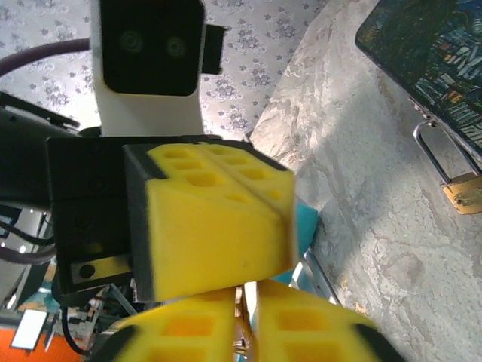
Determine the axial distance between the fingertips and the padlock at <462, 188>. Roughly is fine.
About 11cm.
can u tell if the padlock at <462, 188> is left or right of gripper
Right.
